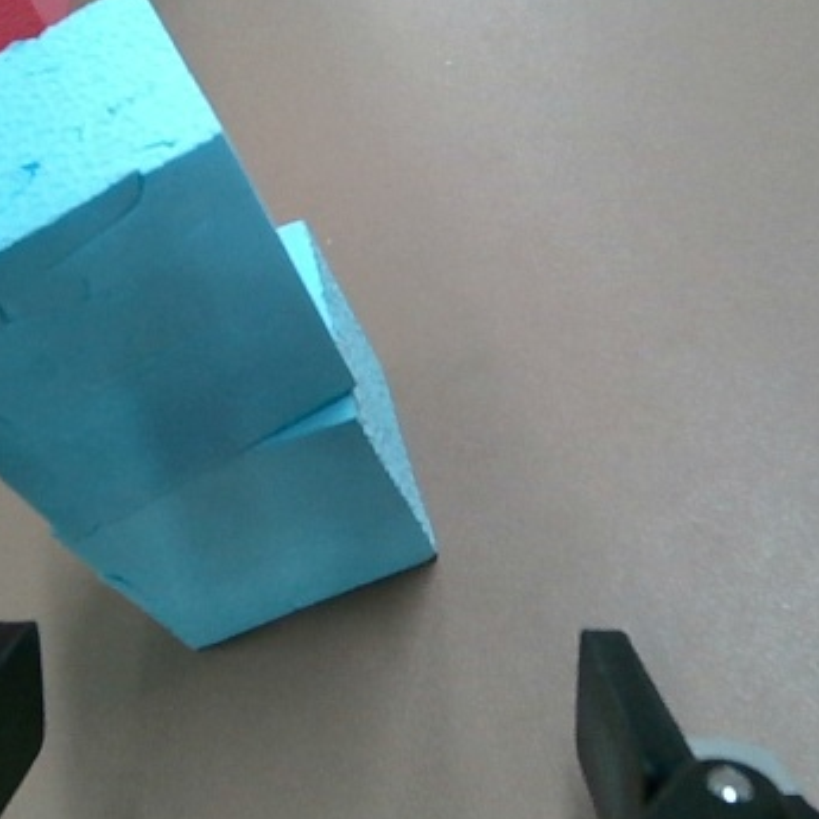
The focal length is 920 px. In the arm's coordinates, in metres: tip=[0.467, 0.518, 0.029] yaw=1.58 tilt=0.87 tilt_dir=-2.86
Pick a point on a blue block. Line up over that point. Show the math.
Blue block: pixel (70, 276)
Going straight down, the gripper lands at: (386, 717)
Offset right in the picture ≈ -0.012 m
Offset up in the picture ≈ 0.030 m
Picture right, in the arm's axes = (cos(yaw), sin(yaw)) = (cos(1.58), sin(1.58)) = (-0.009, 1.000)
Picture up, in the arm's axes = (-sin(yaw), cos(yaw)) = (-1.000, -0.009)
Move = offset right · picture right + offset up · picture up = -0.012 · (-0.009, 1.000) + 0.030 · (-1.000, -0.009) = (-0.030, -0.012) m
Goal = tip + move = (0.467, 0.518) + (-0.030, -0.012) = (0.437, 0.506) m
Length of the move = √((-0.030)² + (-0.012)²) = 0.032 m
Lined up before the move (within 0.02 m)? 0.032 ≥ 0.02, so no
